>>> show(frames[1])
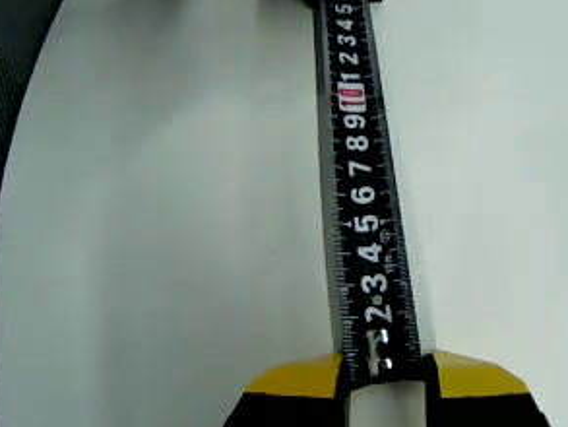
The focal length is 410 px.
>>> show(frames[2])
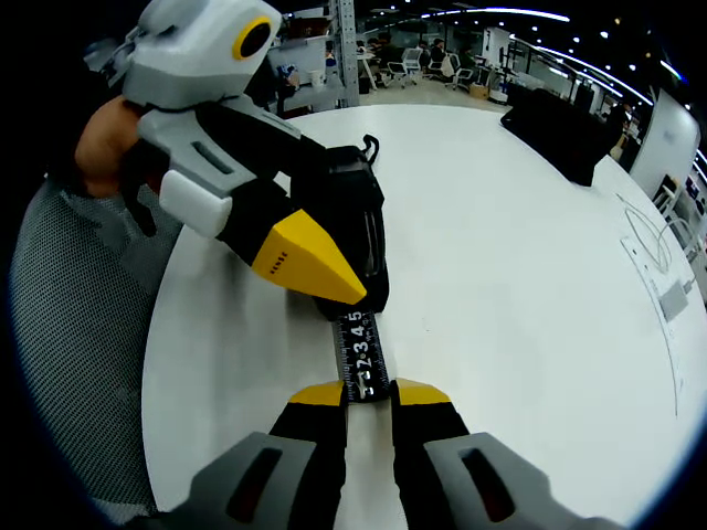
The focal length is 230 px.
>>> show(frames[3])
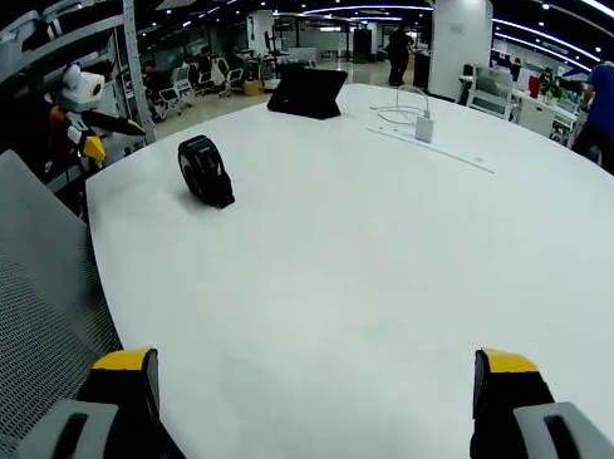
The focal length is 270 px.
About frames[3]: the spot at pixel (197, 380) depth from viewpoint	0.17 m.
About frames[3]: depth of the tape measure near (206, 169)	0.33 m.
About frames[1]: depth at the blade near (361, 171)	0.14 m.
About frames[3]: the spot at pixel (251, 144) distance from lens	0.53 m.
